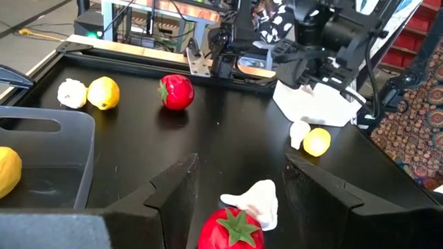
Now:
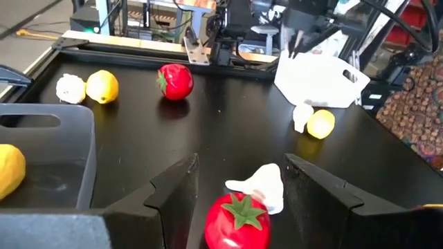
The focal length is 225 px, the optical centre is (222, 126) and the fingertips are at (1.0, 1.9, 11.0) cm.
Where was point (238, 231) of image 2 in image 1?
[231, 247]
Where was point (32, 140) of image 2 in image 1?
[31, 143]
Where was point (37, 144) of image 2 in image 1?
[36, 148]
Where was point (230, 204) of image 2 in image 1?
[225, 219]
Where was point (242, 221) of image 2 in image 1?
[236, 238]
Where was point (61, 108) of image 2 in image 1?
[63, 113]
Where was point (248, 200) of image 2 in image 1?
[242, 215]
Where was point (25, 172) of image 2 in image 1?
[20, 176]
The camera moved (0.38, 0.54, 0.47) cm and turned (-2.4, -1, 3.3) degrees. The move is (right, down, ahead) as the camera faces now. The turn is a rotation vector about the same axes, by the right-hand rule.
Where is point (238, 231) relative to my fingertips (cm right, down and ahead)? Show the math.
Same point in image 1: (231, 247)
Lens distortion: small
With the camera's turn undone = (231, 247) rotated by (2.4, 1, -3.3) degrees = (241, 234)
Disparity in x = 241 - 238 = 3 px, too small to triangulate
Depth ≈ 19.5 cm
Right of the camera = (x - centre x) * depth / focal length = (238 - 222) * 19.5 / 225 = 1.4 cm
Down from the camera = (y - centre y) * depth / focal length = (231 - 126) * 19.5 / 225 = 9.1 cm
Offset = (right, down, depth) - fingertips = (1.4, 9.1, 19.5) - (1.0, 1.9, 11.0) = (0.4, 7.2, 8.5) cm
Between the fingers? no
